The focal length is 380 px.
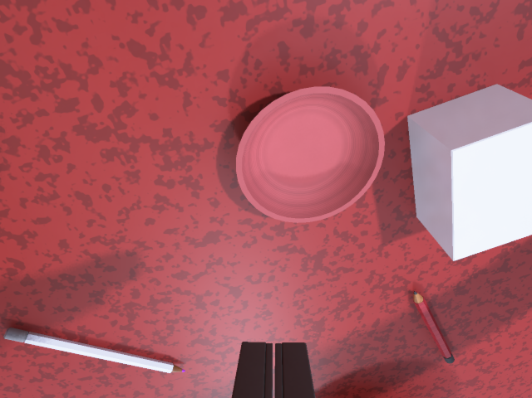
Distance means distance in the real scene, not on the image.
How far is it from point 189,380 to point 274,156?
0.212 m

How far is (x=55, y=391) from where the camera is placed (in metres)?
0.289

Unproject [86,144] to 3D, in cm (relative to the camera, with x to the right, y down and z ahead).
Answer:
(-8.8, -2.7, 18.6)

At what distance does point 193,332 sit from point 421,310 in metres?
0.176

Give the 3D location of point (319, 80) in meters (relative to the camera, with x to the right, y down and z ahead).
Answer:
(0.026, -0.059, 0.187)

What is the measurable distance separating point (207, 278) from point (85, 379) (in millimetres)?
135

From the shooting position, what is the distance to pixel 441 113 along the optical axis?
19.6 cm

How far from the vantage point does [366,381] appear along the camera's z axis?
1.165ft

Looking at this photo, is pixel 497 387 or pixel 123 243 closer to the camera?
pixel 123 243

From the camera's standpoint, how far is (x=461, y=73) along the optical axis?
197 millimetres

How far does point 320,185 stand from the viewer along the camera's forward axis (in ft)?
0.708

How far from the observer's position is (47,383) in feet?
0.925

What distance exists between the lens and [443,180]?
7.44 inches

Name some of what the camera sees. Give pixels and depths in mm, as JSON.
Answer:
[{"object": "bowl", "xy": [310, 155], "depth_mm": 205}, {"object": "pencil", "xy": [89, 349], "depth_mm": 261}, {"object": "block", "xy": [473, 170], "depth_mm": 178}]

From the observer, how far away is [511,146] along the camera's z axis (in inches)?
6.86

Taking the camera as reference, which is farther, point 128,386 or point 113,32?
point 128,386

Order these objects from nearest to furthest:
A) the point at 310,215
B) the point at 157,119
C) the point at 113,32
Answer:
1. the point at 113,32
2. the point at 157,119
3. the point at 310,215

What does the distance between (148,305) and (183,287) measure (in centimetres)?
2.8
